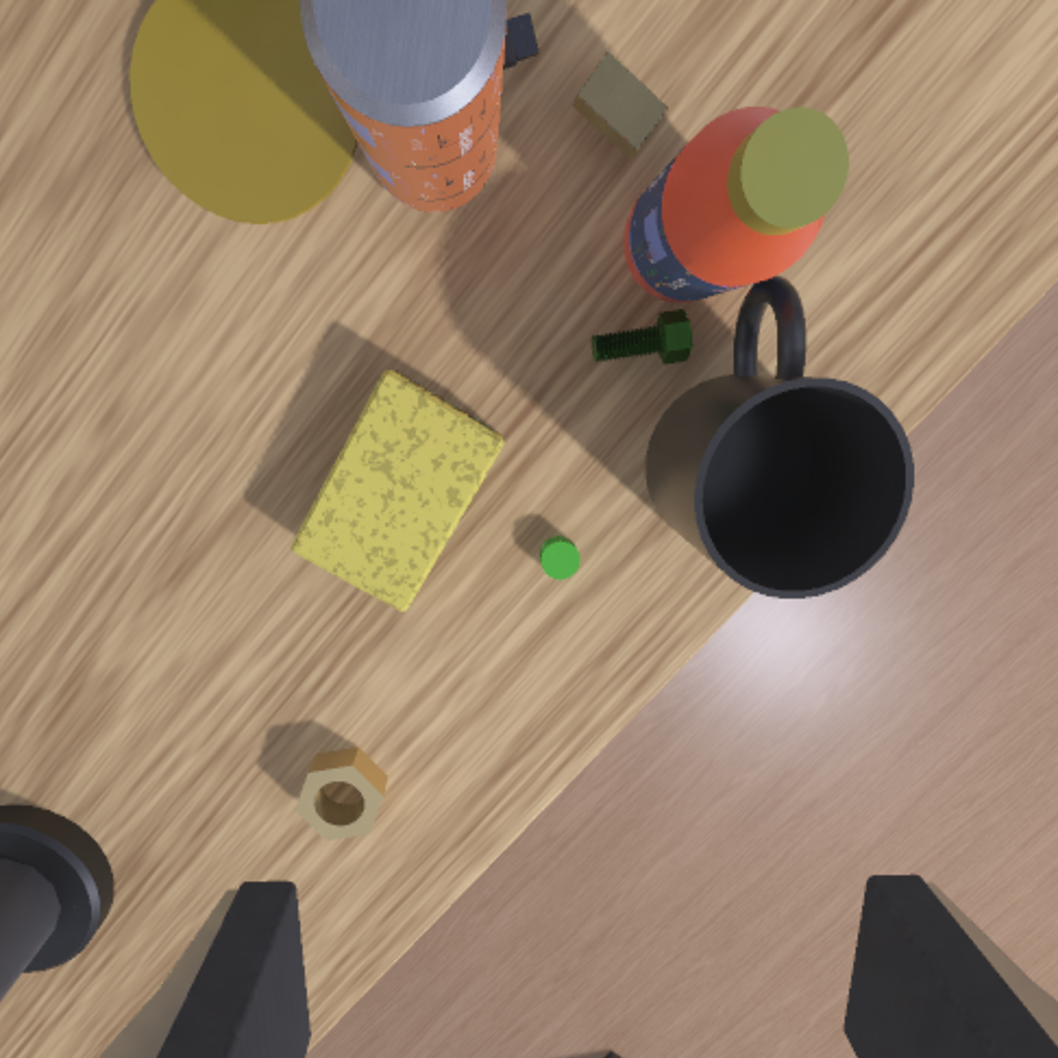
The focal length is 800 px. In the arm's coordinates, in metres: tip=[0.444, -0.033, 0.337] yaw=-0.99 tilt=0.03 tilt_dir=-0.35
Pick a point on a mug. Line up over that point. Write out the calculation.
Mug: at (782, 464)
Where the gripper would land: (508, 528)
Gap right in the picture ≈ 0.126 m
Gap up in the picture ≈ 0.030 m
Picture right, in the arm's axes = (cos(yaw), sin(yaw)) = (cos(-0.99), sin(-0.99)) = (0.549, -0.836)
Picture up, in the arm's axes = (-sin(yaw), cos(yaw)) = (0.836, 0.549)
Move = gap right × picture right + gap up × picture up = 0.126 × (0.549, -0.836) + 0.030 × (0.836, 0.549) = (0.094, -0.089) m
Target = tip + move = (0.444, -0.033) + (0.094, -0.089) = (0.538, -0.122) m
Distance to move = √(0.094² + (-0.089)²) = 0.129 m
Lined up already (within 0.02 m)? 0.129 ≥ 0.02, so no
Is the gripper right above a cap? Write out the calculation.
Cap: at (560, 558)
Where the gripper would land: (508, 528)
Gap right in the picture ≈ 0.023 m
Gap up in the picture ≈ -0.012 m
Picture right, in the arm's axes = (cos(yaw), sin(yaw)) = (cos(-0.99), sin(-0.99)) = (0.549, -0.836)
Picture up, in the arm's axes = (-sin(yaw), cos(yaw)) = (0.836, 0.549)
Move = gap right × picture right + gap up × picture up = 0.023 × (0.549, -0.836) + (-0.012) × (0.836, 0.549) = (0.003, -0.026) m
Target = tip + move = (0.444, -0.033) + (0.003, -0.026) = (0.447, -0.059) m
Distance to move = √(0.003² + (-0.026)²) = 0.026 m
Lined up (within 0.02 m)? 0.026 ≥ 0.02, so no
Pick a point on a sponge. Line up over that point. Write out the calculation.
Sponge: at (397, 490)
Where the gripper would land: (508, 528)
Gap right in the picture ≈ -0.049 m
Gap up in the picture ≈ 0.022 m
Picture right, in the arm's axes = (cos(yaw), sin(yaw)) = (cos(-0.99), sin(-0.99)) = (0.549, -0.836)
Picture up, in the arm's axes = (-sin(yaw), cos(yaw)) = (0.836, 0.549)
Move = gap right × picture right + gap up × picture up = -0.049 × (0.549, -0.836) + 0.022 × (0.836, 0.549) = (-0.009, 0.053) m
Target = tip + move = (0.444, -0.033) + (-0.009, 0.053) = (0.435, 0.020) m
Distance to move = √((-0.009)² + 0.053²) = 0.054 m
Lined up already (within 0.02 m)? 0.054 ≥ 0.02, so no
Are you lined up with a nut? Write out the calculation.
Nut: at (334, 813)
Where the gripper would land: (508, 528)
Gap right in the picture ≈ -0.090 m
Gap up in the picture ≈ -0.144 m
Picture right, in the arm's axes = (cos(yaw), sin(yaw)) = (cos(-0.99), sin(-0.99)) = (0.549, -0.836)
Picture up, in the arm's axes = (-sin(yaw), cos(yaw)) = (0.836, 0.549)
Move = gap right × picture right + gap up × picture up = -0.090 × (0.549, -0.836) + (-0.144) × (0.836, 0.549) = (-0.170, -0.004) m
Target = tip + move = (0.444, -0.033) + (-0.170, -0.004) = (0.274, -0.037) m
Distance to move = √((-0.170)² + (-0.004)²) = 0.170 m
Lined up (within 0.02 m)? 0.170 ≥ 0.02, so no
